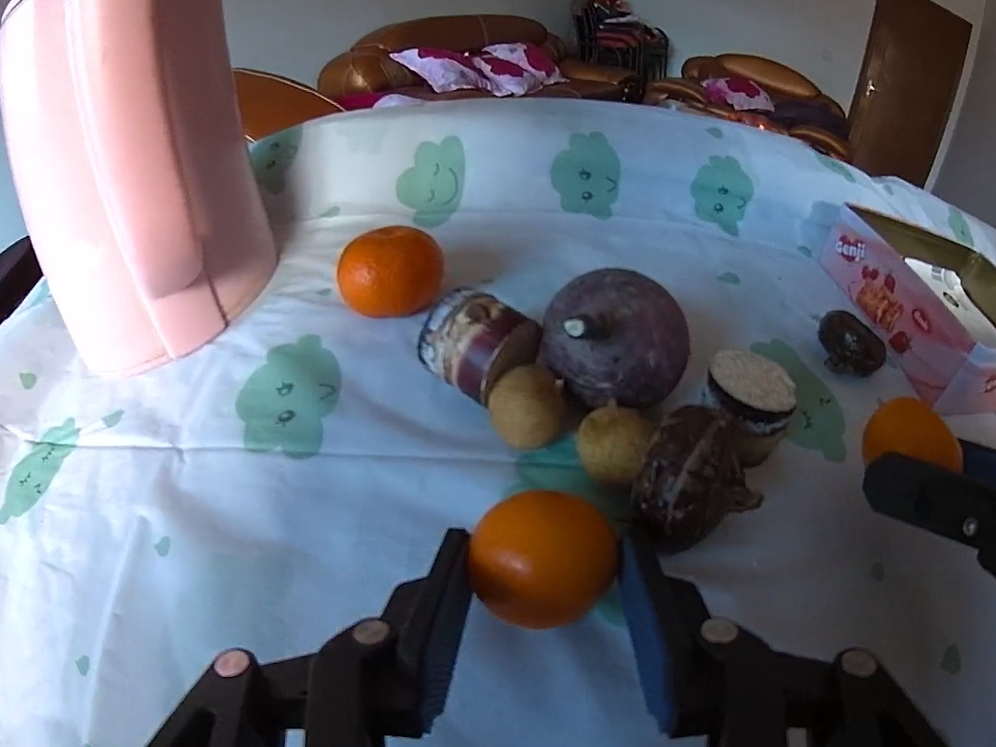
<question>If a detector's box for the large purple fruit at pixel (616, 342) landed squarely on the wrinkled dark fruit at pixel (853, 349), is the box displaced to the right or left of where it belongs?
Options: right | left</question>
<answer>right</answer>
<question>If a tool must reach the wrinkled dark fruit at pixel (853, 349) from the side facing the large purple fruit at pixel (616, 342), is that right or left, from the camera's view?
Options: left | right</question>
<answer>left</answer>
